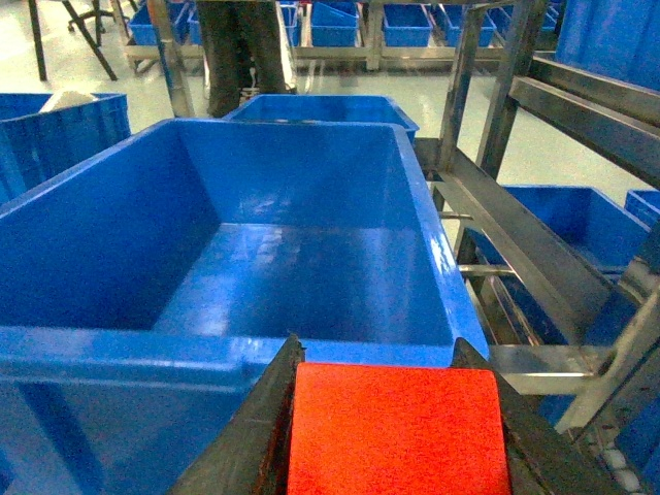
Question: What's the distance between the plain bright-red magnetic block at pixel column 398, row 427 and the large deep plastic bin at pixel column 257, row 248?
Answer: About 580 mm.

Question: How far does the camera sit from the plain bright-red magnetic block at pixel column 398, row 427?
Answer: About 66 mm.

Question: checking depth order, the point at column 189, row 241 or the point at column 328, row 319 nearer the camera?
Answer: The point at column 328, row 319.

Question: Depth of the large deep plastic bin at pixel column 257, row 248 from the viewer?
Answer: About 628 mm.

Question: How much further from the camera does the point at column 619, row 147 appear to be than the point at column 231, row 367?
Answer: About 376 mm.

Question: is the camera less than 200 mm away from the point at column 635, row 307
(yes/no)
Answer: No.

